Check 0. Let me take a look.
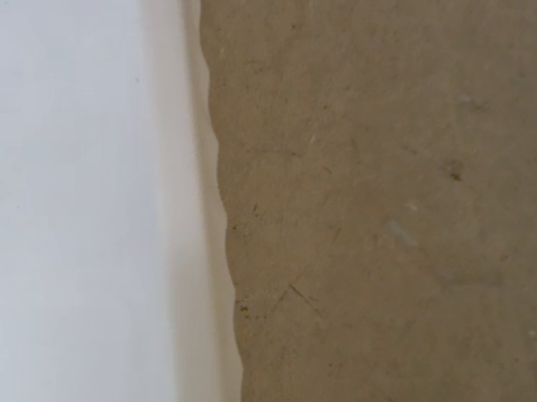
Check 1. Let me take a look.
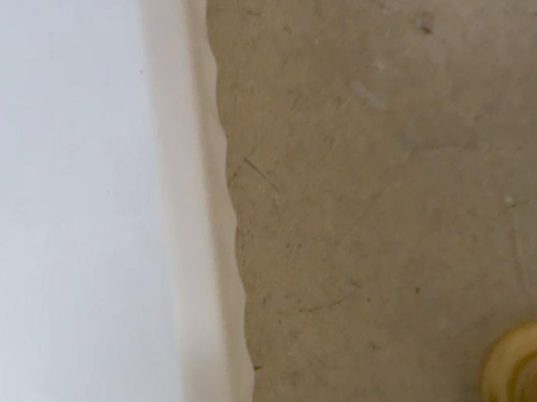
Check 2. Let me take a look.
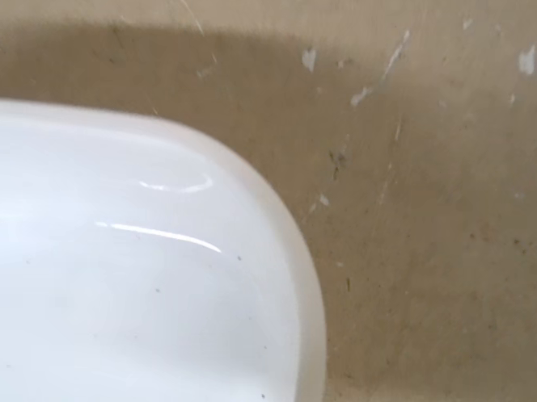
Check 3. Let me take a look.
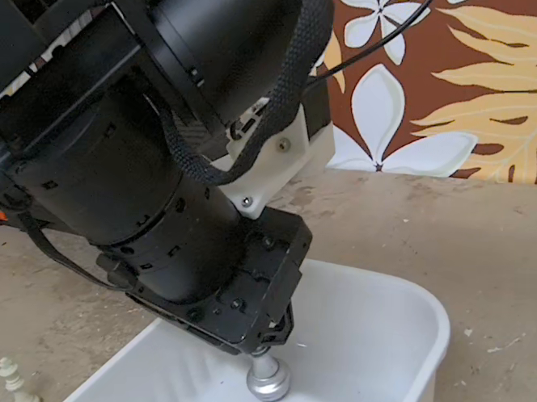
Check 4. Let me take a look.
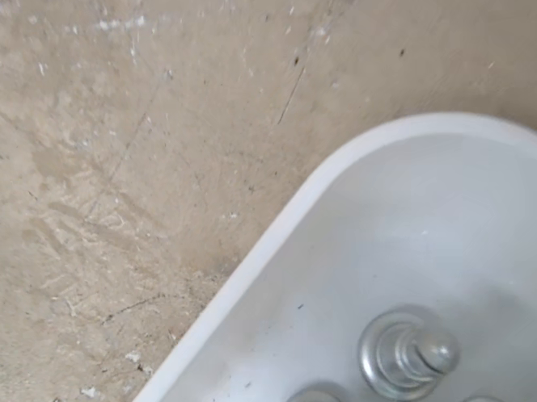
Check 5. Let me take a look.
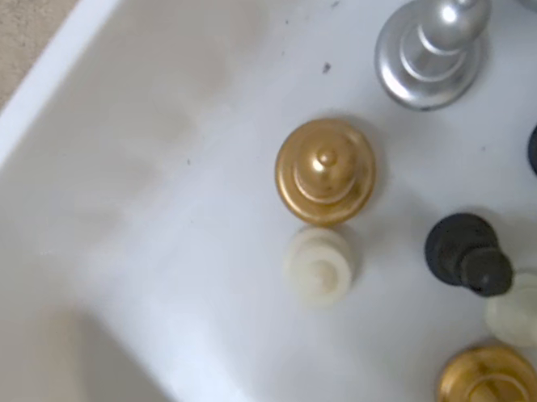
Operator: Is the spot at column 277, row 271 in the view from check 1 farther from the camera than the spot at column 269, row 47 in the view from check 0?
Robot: no
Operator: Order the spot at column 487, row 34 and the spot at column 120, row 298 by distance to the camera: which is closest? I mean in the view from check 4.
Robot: the spot at column 120, row 298
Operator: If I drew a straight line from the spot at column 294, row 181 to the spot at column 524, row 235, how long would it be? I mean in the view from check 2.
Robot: 7.5 cm
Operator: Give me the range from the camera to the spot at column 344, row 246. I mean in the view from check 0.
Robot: 13.9 cm
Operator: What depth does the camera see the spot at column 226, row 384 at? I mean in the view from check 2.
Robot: 17.5 cm
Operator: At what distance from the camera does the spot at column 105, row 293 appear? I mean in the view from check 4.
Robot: 20.5 cm
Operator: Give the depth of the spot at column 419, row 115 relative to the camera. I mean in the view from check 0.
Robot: 13.8 cm
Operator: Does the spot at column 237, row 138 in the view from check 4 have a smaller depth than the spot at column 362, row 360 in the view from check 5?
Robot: no
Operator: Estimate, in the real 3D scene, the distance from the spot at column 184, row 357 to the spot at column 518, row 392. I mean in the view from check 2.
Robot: 10.5 cm
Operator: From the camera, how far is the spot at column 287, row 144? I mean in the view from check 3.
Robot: 30.2 cm
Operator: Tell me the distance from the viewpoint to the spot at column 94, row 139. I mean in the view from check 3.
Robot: 18.4 cm
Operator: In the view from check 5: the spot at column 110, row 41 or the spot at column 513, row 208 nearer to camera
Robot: the spot at column 110, row 41
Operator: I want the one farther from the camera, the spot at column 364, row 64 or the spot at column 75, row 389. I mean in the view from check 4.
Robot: the spot at column 364, row 64
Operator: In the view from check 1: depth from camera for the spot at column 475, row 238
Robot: 12.0 cm
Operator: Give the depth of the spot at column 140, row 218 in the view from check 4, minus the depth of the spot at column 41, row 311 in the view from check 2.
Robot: 3.0 cm
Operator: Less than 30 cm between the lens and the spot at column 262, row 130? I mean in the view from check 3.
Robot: yes
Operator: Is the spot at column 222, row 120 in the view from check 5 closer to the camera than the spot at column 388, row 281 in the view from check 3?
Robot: yes
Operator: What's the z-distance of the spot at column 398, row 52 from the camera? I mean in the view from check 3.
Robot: 62.0 cm
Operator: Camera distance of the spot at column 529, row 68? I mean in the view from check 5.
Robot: 14.7 cm
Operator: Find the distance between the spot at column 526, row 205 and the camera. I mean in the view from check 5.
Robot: 14.7 cm
